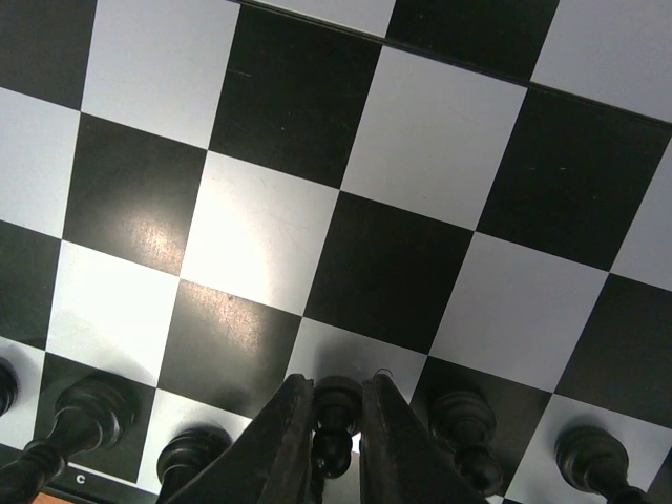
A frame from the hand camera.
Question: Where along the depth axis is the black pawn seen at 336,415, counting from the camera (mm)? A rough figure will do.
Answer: 87 mm

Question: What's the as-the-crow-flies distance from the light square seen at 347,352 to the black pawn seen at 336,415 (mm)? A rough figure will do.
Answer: 17 mm

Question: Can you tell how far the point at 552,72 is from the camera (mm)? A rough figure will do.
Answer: 84 mm

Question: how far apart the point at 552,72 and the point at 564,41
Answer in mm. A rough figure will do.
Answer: 6 mm

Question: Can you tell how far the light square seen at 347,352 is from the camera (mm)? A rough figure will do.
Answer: 100 mm

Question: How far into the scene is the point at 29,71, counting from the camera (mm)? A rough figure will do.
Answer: 94 mm

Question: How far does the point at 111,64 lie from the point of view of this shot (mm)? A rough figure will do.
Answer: 92 mm

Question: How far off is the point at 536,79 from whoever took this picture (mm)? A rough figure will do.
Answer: 85 mm

